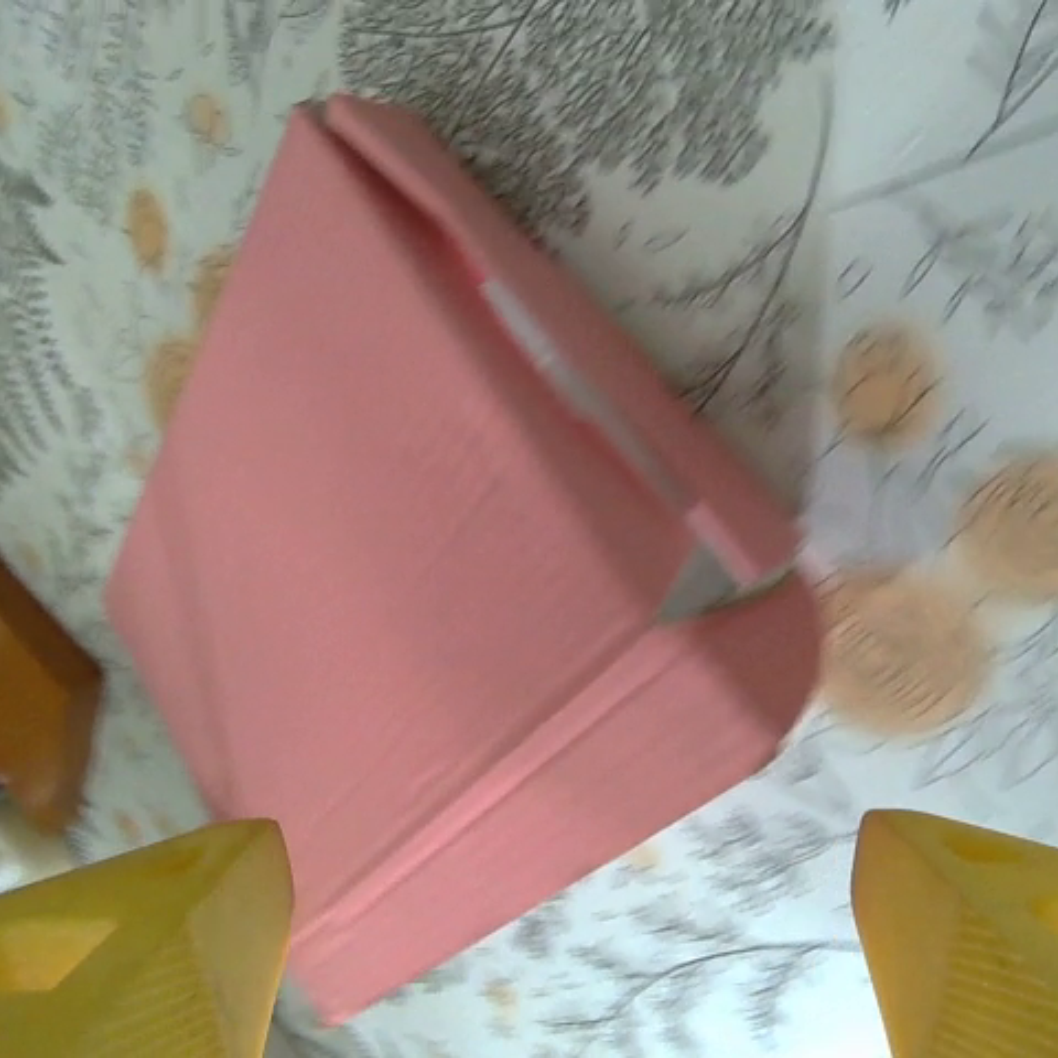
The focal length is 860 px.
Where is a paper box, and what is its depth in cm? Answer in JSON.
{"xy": [435, 541], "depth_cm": 17.0}
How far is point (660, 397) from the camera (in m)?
0.175
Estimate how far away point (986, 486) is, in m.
0.159
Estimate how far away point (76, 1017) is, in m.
0.057
